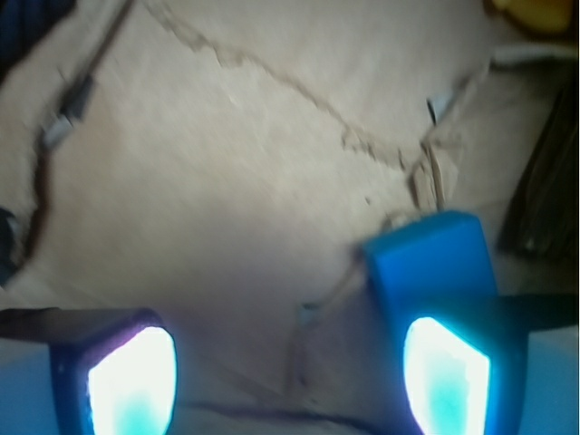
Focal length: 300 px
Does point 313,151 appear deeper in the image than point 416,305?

yes

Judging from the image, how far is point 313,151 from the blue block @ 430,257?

4.6 cm

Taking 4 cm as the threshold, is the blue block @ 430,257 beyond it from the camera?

yes

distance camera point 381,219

9.5 cm

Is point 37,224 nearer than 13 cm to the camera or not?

yes

